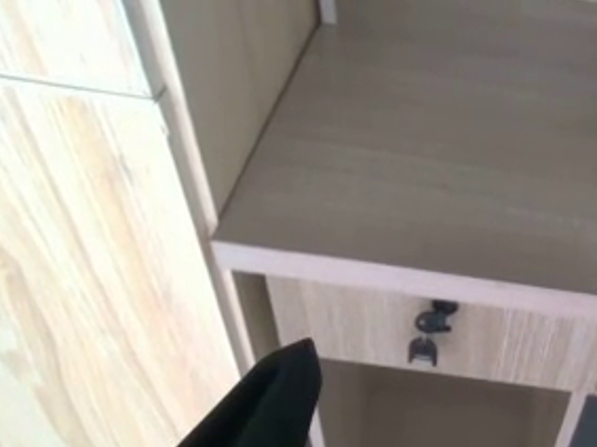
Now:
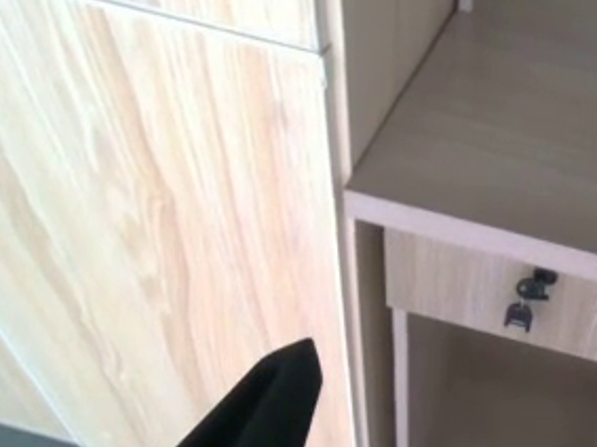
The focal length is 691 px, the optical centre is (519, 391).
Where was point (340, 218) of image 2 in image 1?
[213, 269]
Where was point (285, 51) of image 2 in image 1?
[114, 99]
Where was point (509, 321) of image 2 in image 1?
[413, 356]
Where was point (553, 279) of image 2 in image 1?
[453, 309]
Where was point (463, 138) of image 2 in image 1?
[338, 166]
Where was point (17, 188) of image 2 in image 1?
out of view
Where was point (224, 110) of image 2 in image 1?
[57, 168]
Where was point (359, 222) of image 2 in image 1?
[236, 272]
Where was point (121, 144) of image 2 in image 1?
out of view
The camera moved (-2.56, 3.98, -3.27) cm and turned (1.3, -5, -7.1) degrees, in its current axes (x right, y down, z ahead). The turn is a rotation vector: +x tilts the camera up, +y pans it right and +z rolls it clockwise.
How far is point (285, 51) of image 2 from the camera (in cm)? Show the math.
Match in image 1: (114, 99)
Lens distortion: too large to triangulate
Depth ≈ 47.4 cm
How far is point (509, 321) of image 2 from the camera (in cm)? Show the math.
Match in image 1: (413, 356)
Lens distortion: small
Corrected for the turn = (413, 356) rotated by (-1.3, 5, 7.1) degrees = (478, 363)
Shift in y = 363 - 321 = 42 px
Pixels from centre = 363 - 391 = -28 px
Depth = (focal length × move down - pixels from centre × move ahead) / shift = (691 × 3.98 - (-28) × (-3.27)) / 42 = (2750.18 - 91.56) / 42 = 2658.62 / 42 = 63.3 cm
